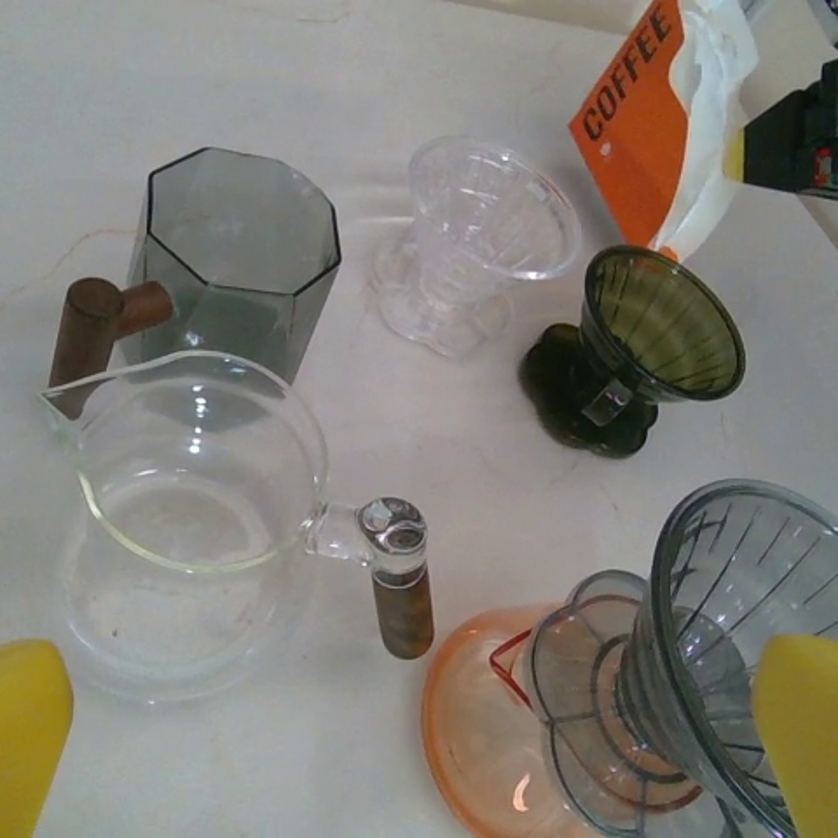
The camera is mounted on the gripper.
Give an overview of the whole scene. Several transparent vessels and cone-shaped drippers in clear, grey, green and orange stand on a pale surface. An orange and white bag labelled COFFEE is at the top right, next to a black object. Two yellow gripper fingertips show at the lower left and right edges.
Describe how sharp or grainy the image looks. Slightly soft and grainy
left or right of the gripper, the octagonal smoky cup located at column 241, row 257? left
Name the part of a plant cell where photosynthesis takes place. The chloroplast
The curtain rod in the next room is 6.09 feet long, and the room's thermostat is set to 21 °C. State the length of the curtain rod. 6.09 feet
